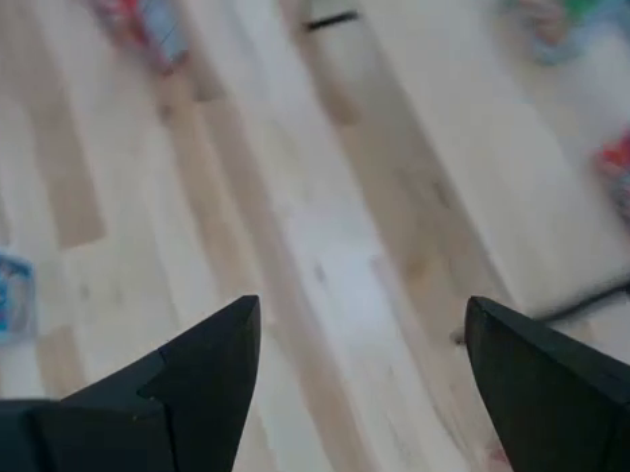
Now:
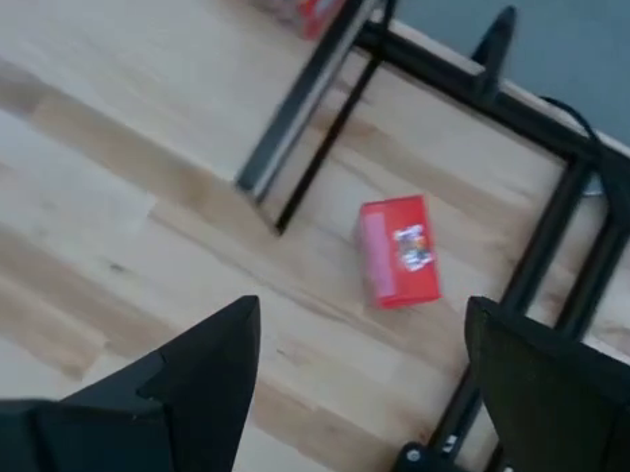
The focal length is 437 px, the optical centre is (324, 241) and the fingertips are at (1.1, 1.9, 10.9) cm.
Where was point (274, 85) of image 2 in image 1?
[593, 261]
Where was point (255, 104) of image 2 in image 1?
[571, 263]
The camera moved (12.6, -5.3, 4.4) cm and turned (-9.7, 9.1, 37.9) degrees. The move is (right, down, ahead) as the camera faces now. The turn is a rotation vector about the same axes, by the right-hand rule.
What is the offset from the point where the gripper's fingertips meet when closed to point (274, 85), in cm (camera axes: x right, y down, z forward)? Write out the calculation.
Match in image 1: (593, 261)
Lens distortion: small
With the camera's turn undone = (593, 261) rotated by (9.7, -9.1, -37.9) degrees = (453, 51)
Shift in x = 453 - 274 = 179 px
Pixels from centre = 453 - 324 = 129 px
Depth = (focal length * move right - pixels from centre * move ahead) / shift = (437 * 12.6 - 129 * 4.4) / 179 = (5506.2 - 567.6) / 179 = 4938.6 / 179 = 27.6 cm
Right of the camera = (x - centre x) * depth / focal length = (274 - 324) * 27.6 / 437 = -3.2 cm
Down from the camera = (y - centre y) * depth / focal length = (85 - 241) * 27.6 / 437 = -9.9 cm
From the fingertips = (right, down, depth) - fingertips = (-3.2, -9.9, 27.6) - (1.1, 1.9, 10.9) = (-4.3, -11.8, 16.7) cm
Between the fingers? no
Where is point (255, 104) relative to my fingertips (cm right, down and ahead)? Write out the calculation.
Match in image 1: (571, 263)
Lens distortion: small
With the camera's turn undone = (571, 263) rotated by (9.7, -9.1, -37.9) degrees = (438, 65)
Shift in x = 438 - 255 = 183 px
Pixels from centre = 438 - 324 = 114 px
Depth = (focal length * move right - pixels from centre * move ahead) / shift = (437 * 12.6 - 114 * 4.4) / 183 = (5506.2 - 501.6) / 183 = 5004.6 / 183 = 27.3 cm
Right of the camera = (x - centre x) * depth / focal length = (255 - 324) * 27.3 / 437 = -4.3 cm
Down from the camera = (y - centre y) * depth / focal length = (104 - 241) * 27.3 / 437 = -8.6 cm
From the fingertips = (right, down, depth) - fingertips = (-4.3, -8.6, 27.3) - (1.1, 1.9, 10.9) = (-5.4, -10.5, 16.4) cm
Between the fingers? no
